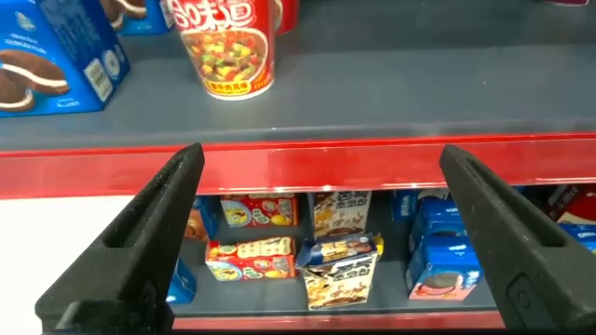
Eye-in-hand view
### Estimate, in the real 3D scene, the distance from the red noodle cup near [228, 46] to pixel [509, 97]. (Unit: centimeters)
It's about 21.7 centimetres.

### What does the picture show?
A black two-fingered gripper faces store-style shelves with red edges, holding packaged snacks and a red instant noodle cup.

### Tell me the distance from the camera to the red noodle cup near [228, 46]. (Unit: centimeters)
Somewhere near 21.4 centimetres.

### How far is pixel [562, 165] to pixel [357, 282] (centimeters)?
They're about 31.4 centimetres apart.

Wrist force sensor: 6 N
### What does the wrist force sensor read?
The wrist force sensor reads 6 N.

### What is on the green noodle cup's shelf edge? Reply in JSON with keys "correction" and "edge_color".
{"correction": "The noodle cup is red, not green.", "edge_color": "red"}

### camera to pixel [562, 165] distance pls
(Unit: centimeters)
It's roughly 21.8 centimetres from the lens.

